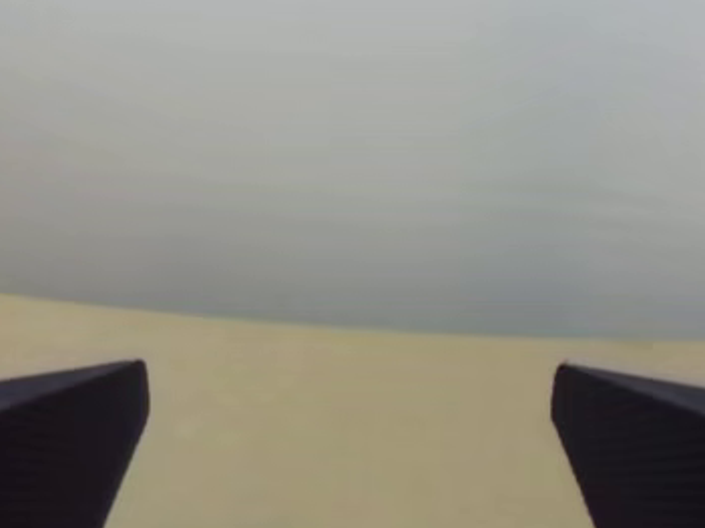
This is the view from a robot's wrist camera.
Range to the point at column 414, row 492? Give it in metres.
0.317 m

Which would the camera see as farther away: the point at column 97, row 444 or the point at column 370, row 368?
The point at column 370, row 368

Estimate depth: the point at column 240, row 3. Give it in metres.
0.613 m

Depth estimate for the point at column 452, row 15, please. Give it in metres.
0.634 m

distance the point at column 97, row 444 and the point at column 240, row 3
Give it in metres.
0.594 m

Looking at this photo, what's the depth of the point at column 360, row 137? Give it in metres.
0.663 m

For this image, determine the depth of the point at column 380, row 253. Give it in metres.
0.700 m

